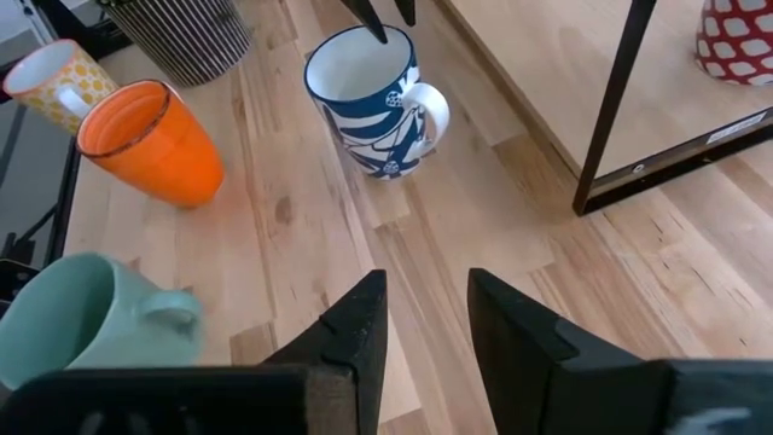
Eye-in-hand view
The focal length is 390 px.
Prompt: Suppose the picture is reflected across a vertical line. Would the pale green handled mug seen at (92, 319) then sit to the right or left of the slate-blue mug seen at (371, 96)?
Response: Right

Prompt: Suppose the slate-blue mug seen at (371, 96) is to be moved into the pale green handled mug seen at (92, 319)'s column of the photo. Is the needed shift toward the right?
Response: No

